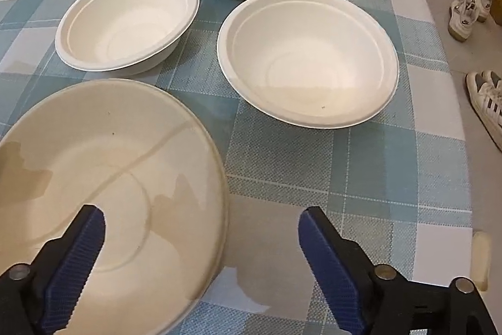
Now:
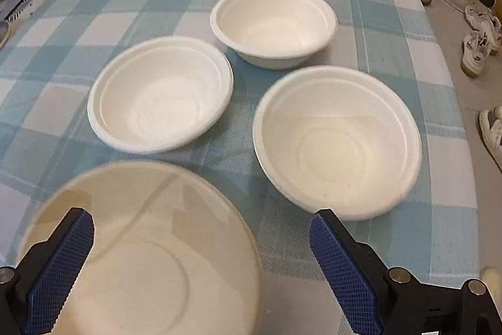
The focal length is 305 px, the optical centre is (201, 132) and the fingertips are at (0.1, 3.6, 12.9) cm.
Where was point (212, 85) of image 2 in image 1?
[179, 9]
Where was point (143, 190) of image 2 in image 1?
[103, 110]
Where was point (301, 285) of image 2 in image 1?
[272, 209]
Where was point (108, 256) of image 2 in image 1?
[68, 184]
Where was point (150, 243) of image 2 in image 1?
[110, 166]
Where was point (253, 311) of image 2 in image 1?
[219, 240]
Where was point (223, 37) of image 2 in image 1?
out of view
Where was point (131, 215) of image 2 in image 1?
[91, 138]
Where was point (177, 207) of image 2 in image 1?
[139, 125]
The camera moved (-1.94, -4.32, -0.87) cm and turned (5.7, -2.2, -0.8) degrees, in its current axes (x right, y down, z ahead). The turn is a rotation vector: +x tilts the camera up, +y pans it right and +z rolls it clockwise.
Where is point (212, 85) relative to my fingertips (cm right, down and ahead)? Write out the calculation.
In image 1: (179, 9)
Lens distortion: too large to triangulate
Depth by eye ≈ 30.2 cm
Right of the camera ≈ 1.2 cm
Down from the camera ≈ -4.8 cm
From the fingertips = (right, down, depth) - fingertips = (1.2, -4.8, 30.2) - (0.1, 3.6, 12.9) = (1.1, -8.4, 17.3) cm
Would closing now pinch that exact spot? no
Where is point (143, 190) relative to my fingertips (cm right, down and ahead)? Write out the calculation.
In image 1: (103, 110)
Lens distortion: small
Without the rotation = (103, 110) rotated by (-5.7, 2.2, 0.8) degrees = (116, 139)
Shift in y = 139 - 190 = -51 px
Pixels from centre = 139 - 132 = 7 px
Depth = (focal length · move down - pixels from centre · move ahead) / shift = (305 · (-4.32) - 7 · (-0.87)) / (-51) = (-1317.6 - (-6.09)) / (-51) = -1311.51 / (-51) = 25.7 cm
Right of the camera ≈ -5.0 cm
Down from the camera ≈ 5.0 cm
From the fingertips = (right, down, depth) - fingertips = (-5.0, 5.0, 25.7) - (0.1, 3.6, 12.9) = (-5.1, 1.4, 12.8) cm
Would closing now pinch that exact spot? no
